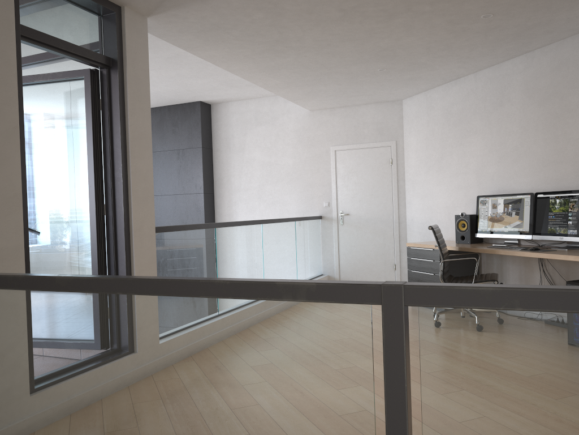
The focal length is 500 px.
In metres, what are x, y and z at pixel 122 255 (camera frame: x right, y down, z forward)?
(-1.20, 0.27, 3.60)

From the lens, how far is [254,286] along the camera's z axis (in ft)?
4.37

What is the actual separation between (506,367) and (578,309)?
199mm

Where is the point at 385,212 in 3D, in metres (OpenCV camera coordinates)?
(1.39, -0.08, 7.22)

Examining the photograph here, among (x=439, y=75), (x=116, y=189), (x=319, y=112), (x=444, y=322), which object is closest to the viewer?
(x=444, y=322)

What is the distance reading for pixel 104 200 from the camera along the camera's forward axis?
11.9 ft

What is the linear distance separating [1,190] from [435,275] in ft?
14.5

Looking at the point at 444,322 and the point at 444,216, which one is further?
the point at 444,216

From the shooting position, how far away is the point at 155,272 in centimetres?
385

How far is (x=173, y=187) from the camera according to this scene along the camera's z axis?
827 cm

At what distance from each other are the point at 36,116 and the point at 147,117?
800 mm

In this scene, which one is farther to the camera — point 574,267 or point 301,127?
point 301,127

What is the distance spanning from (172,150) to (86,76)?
15.5 ft

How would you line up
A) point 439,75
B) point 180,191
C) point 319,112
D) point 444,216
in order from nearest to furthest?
point 439,75 → point 444,216 → point 319,112 → point 180,191

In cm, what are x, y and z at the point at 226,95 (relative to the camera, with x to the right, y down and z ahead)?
(-97, -188, 772)

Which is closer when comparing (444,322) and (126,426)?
(444,322)

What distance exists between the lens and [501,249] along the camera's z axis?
4790mm

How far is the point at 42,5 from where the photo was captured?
10.3ft

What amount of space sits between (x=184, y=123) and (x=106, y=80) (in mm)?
4620

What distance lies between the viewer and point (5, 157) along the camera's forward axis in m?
2.71

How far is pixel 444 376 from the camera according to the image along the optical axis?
3.83 feet

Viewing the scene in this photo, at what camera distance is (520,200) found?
508 cm

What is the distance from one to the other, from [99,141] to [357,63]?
2832 mm
